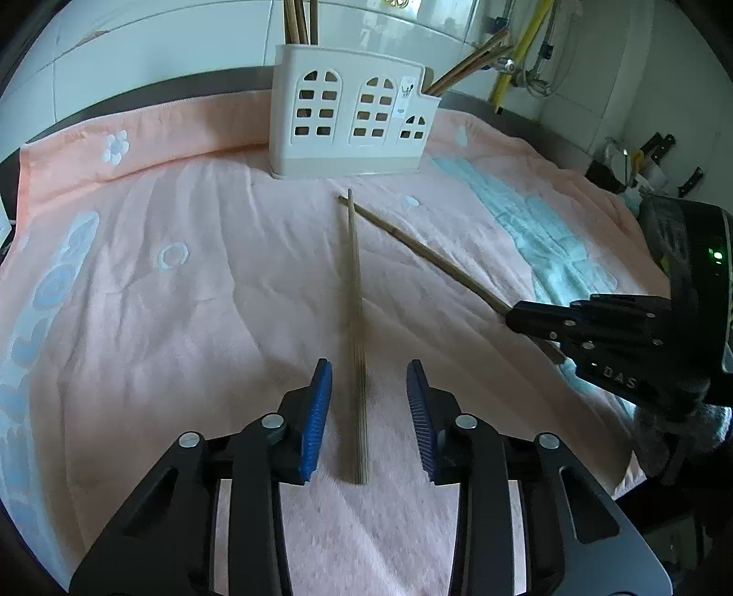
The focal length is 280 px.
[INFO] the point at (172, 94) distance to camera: 21.7 cm
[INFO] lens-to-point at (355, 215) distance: 23.7 cm
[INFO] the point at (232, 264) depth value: 17.2 cm
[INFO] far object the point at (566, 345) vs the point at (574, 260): the point at (574, 260)
